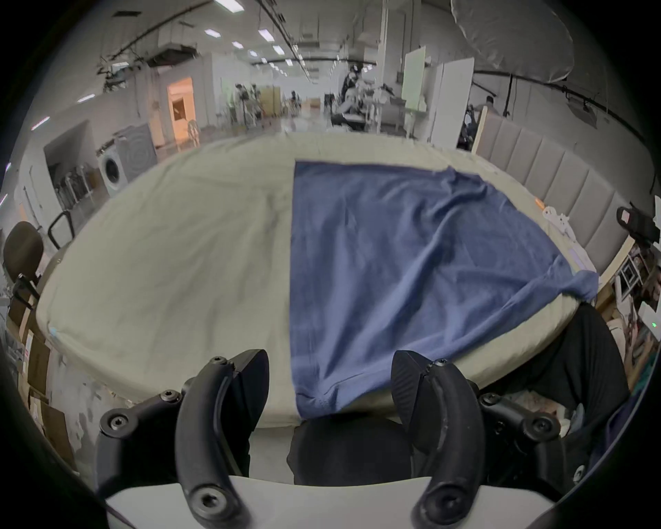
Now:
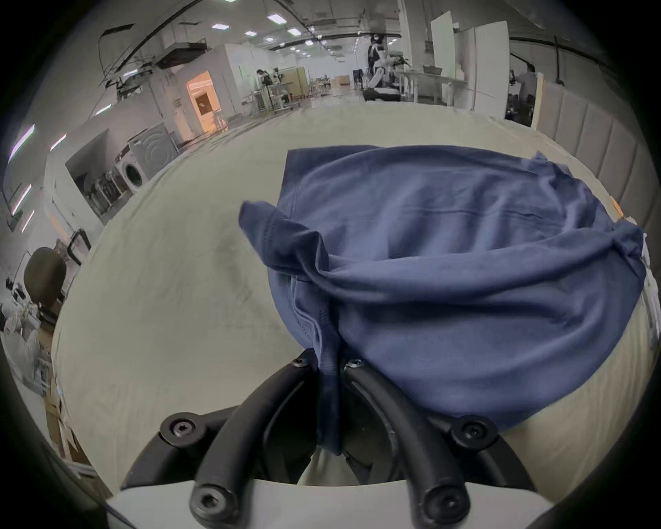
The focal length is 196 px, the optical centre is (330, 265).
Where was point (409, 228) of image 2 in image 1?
[353, 191]
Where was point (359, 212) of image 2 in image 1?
[333, 186]
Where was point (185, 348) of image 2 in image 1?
[259, 223]
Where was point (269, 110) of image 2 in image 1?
[241, 125]
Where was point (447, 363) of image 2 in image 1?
[368, 221]
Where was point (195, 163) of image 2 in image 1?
[208, 160]
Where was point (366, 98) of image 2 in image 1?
[333, 122]
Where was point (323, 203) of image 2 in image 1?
[316, 182]
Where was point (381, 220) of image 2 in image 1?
[342, 188]
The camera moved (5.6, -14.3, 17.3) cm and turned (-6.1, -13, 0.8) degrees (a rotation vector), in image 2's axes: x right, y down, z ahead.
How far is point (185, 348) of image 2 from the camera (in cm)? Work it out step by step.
Same point in image 1: (259, 223)
Lens distortion: too large to triangulate
Depth: about 10.0 cm
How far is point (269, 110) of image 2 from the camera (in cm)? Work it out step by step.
Same point in image 1: (241, 125)
Lens distortion: too large to triangulate
Depth: about 420.4 cm
